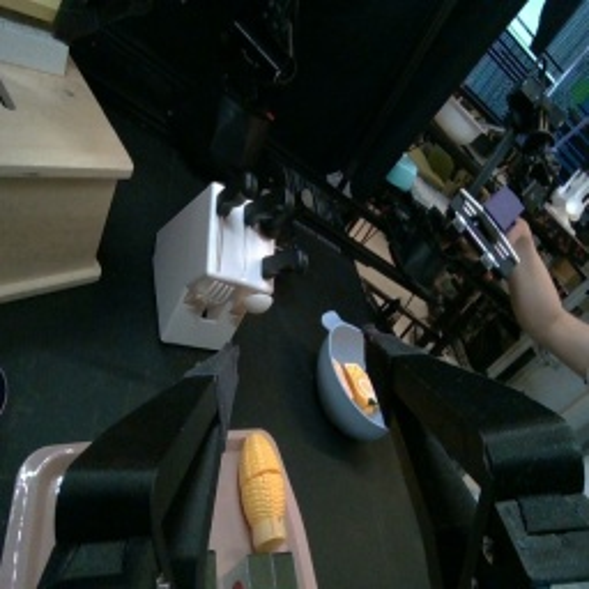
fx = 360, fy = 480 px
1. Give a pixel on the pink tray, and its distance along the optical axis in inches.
<35, 518>, 8.4 in
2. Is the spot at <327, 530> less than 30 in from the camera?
Yes.
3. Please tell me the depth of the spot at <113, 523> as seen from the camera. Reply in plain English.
From the viewpoint of this photo, the spot at <113, 523> is 2.7 in away.
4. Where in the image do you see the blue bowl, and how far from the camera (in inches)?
<350, 376>, 17.7 in
